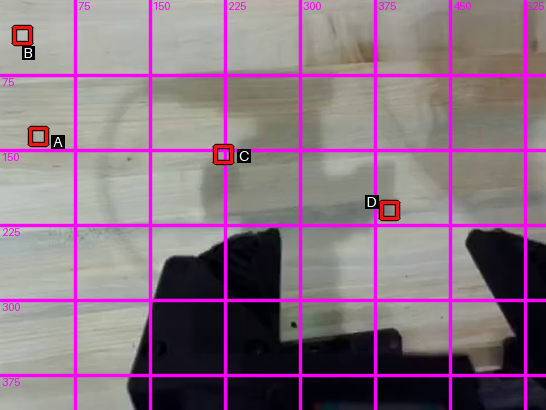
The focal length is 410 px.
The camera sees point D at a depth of 44cm.
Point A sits 39cm from the camera.
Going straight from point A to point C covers 17cm.
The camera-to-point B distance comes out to 38cm.
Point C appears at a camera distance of 41cm.
